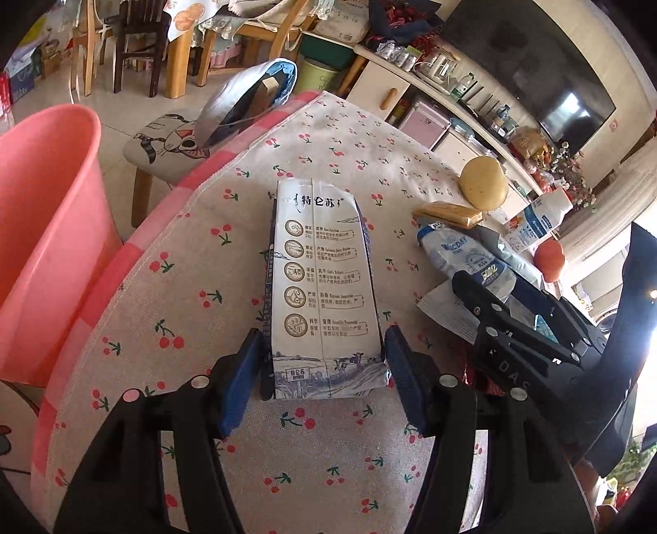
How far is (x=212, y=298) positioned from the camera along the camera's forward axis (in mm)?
127

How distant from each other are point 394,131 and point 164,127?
492 mm

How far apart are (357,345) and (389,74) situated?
134.3 centimetres

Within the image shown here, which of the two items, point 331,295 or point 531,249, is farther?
point 531,249

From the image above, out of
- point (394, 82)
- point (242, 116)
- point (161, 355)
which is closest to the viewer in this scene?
point (161, 355)

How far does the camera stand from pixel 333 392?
0.347 ft

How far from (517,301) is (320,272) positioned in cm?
16.6

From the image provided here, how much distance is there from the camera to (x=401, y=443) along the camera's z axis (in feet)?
0.40

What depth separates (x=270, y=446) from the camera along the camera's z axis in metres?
0.10

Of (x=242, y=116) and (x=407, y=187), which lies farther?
(x=242, y=116)

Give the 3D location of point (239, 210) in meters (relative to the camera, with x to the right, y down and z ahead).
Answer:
(-0.058, -0.039, 0.160)

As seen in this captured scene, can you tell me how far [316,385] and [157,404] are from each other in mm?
67

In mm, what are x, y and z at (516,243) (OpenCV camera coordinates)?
(315, -41, 323)

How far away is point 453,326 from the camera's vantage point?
14.5 cm

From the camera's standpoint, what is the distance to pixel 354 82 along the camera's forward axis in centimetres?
107.1

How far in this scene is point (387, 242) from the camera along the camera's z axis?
0.662ft

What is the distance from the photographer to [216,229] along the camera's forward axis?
147mm

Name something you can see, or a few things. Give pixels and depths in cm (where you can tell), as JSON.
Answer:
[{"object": "pink bucket", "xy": [41, 246]}, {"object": "cherry-print tablecloth", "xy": [255, 135], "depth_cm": 20.9}]
